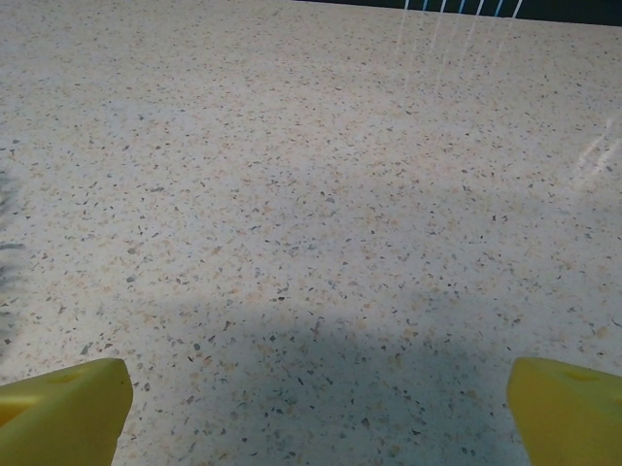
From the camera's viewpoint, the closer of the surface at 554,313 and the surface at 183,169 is the surface at 554,313.
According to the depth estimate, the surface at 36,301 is 17.6 centimetres from the camera.
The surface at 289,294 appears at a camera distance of 18.3 centimetres.
